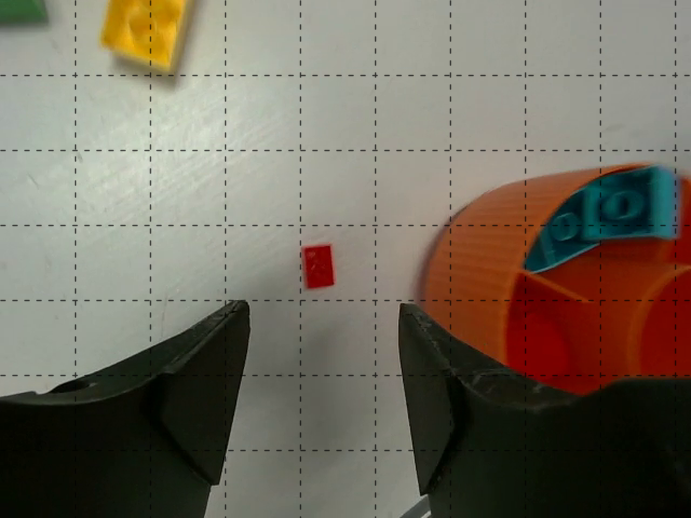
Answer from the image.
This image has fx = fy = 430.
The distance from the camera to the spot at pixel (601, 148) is 29.6 centimeters.
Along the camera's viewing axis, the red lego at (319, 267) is 24.1 centimeters out.
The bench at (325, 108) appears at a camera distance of 24.1 centimeters.
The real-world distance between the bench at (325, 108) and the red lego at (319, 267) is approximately 9.0 centimeters.
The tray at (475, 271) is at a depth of 19.9 centimeters.
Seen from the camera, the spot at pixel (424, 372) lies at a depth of 10.2 centimeters.
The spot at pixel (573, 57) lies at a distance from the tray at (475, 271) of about 19.0 centimeters.
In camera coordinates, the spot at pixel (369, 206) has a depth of 25.4 centimeters.
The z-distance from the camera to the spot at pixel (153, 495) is 7.8 centimeters.
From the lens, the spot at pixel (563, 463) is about 4.6 centimeters away.
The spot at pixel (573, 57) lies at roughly 28.2 centimeters from the camera.
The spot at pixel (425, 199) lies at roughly 26.4 centimeters from the camera.
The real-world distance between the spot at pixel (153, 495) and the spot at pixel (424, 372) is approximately 6.2 centimeters.
